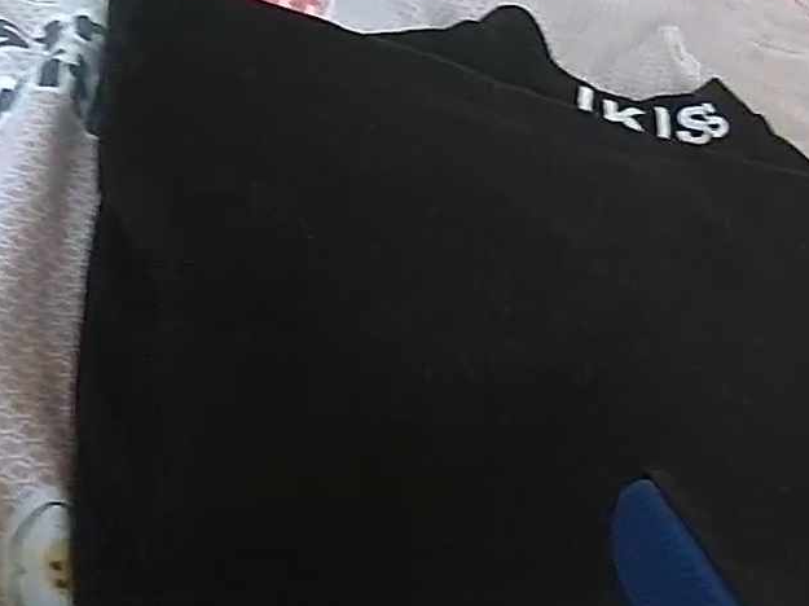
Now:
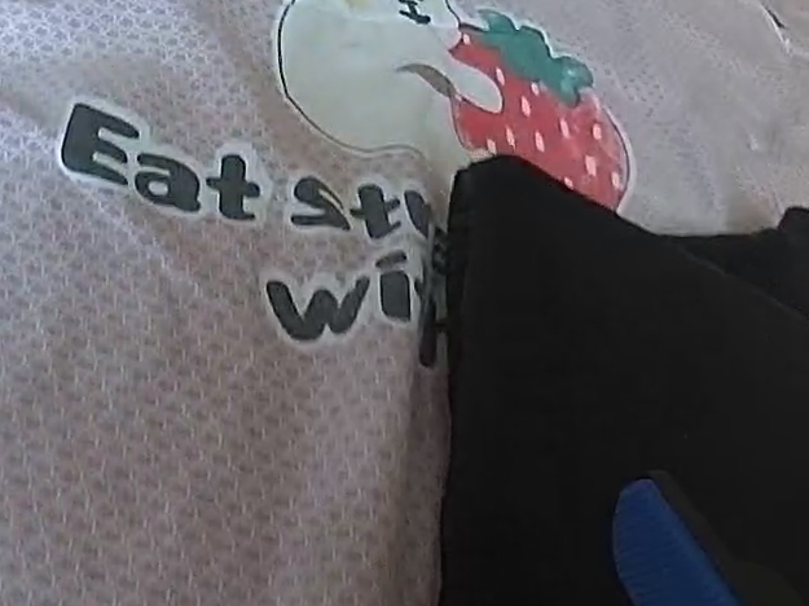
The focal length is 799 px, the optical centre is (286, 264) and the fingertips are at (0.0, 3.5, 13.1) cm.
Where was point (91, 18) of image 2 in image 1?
out of view
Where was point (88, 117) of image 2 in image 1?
out of view
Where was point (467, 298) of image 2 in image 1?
[111, 68]
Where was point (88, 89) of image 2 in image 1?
out of view
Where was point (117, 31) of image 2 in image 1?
out of view
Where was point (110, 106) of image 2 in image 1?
out of view
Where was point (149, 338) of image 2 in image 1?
out of view
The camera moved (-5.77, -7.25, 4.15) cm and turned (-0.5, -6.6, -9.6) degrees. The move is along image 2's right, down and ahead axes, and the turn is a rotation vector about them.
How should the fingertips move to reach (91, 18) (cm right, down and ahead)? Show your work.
Match in image 1: out of view, so can't triangulate
Depth ≈ 22.5 cm
Right of the camera ≈ -5.8 cm
Down from the camera ≈ -7.3 cm
Offset = (right, down, depth) - fingertips = (-5.8, -7.3, 22.5) - (0.0, 3.5, 13.1) = (-5.8, -10.8, 9.4) cm
Would closing now pinch that exact spot? no
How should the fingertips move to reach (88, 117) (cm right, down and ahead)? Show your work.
Match in image 1: out of view, so can't triangulate
Depth ≈ 20.2 cm
Right of the camera ≈ -5.2 cm
Down from the camera ≈ -3.9 cm
Offset = (right, down, depth) - fingertips = (-5.2, -3.9, 20.2) - (0.0, 3.5, 13.1) = (-5.2, -7.4, 7.1) cm
Would closing now pinch that exact spot? no
